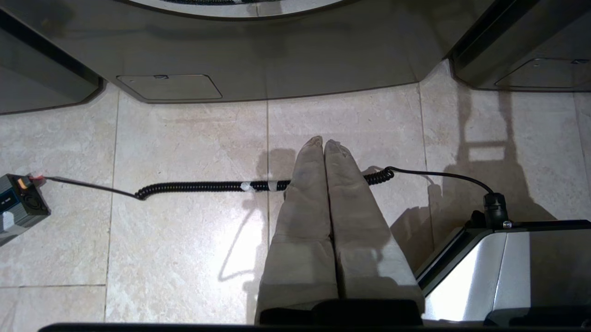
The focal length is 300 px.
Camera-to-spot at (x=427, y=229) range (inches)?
Approximately 24.4 inches.
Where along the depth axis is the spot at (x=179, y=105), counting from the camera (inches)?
Approximately 26.1 inches.
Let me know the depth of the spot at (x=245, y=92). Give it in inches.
Approximately 23.7 inches.
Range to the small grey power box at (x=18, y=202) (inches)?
Approximately 23.7 inches.
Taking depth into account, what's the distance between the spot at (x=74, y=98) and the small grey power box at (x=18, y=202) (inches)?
Approximately 9.2 inches.
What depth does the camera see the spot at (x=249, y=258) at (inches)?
Approximately 24.4 inches.
